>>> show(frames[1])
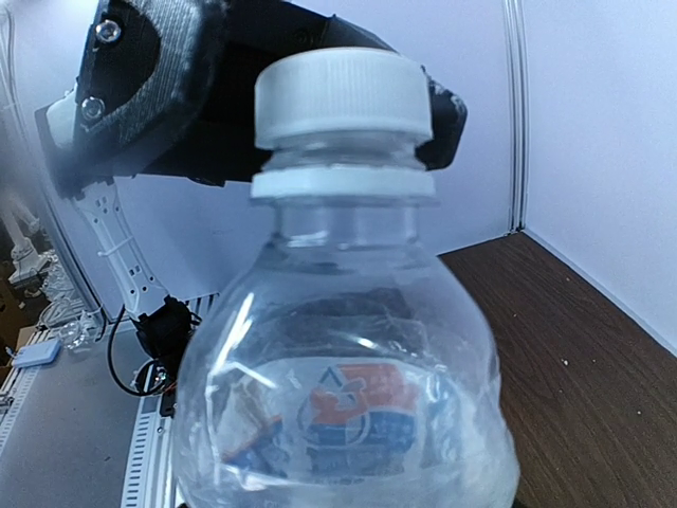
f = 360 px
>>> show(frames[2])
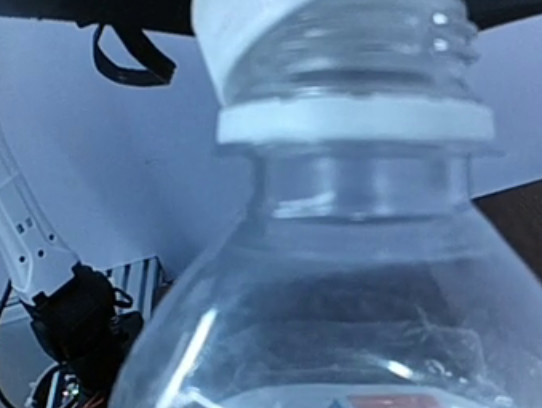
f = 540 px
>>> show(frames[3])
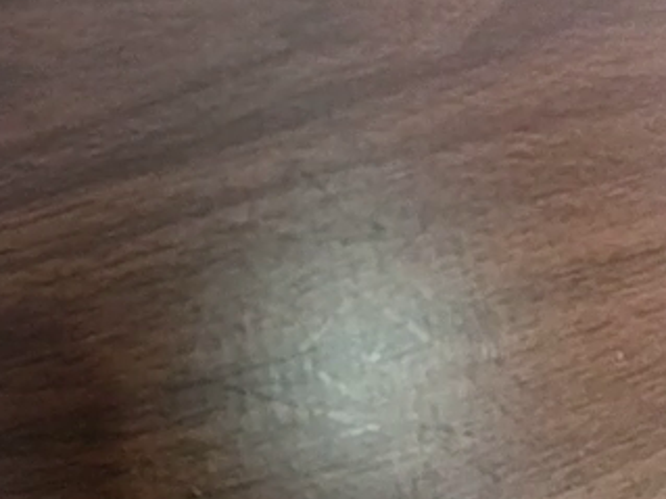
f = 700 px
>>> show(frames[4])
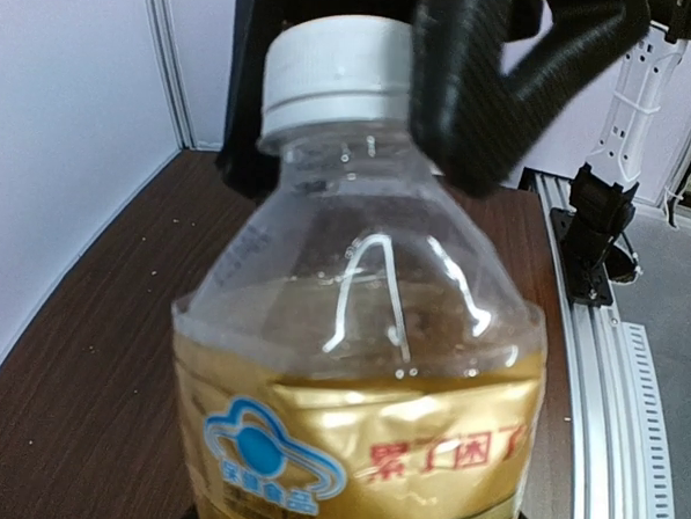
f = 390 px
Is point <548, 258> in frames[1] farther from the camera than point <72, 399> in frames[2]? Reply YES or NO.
YES
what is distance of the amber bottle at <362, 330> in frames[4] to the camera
52 millimetres
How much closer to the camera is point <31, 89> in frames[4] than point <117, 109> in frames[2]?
249 millimetres
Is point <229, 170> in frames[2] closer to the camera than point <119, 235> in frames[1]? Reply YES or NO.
NO
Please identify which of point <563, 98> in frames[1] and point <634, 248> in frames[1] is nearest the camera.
point <634, 248> in frames[1]
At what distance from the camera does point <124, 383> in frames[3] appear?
101 millimetres
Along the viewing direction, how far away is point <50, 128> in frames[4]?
446 millimetres
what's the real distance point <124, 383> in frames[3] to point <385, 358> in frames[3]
41 millimetres
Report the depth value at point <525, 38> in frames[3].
129 millimetres
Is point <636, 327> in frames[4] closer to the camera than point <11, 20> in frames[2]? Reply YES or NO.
YES
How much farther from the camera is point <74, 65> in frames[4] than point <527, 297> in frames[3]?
341 millimetres
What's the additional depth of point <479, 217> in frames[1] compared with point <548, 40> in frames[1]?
257 millimetres
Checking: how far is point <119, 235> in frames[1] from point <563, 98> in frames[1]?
779 millimetres
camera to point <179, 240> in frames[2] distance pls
746 millimetres
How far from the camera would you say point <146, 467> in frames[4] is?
308 millimetres
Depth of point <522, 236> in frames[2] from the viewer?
597 millimetres
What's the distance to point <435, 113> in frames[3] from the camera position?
121 millimetres
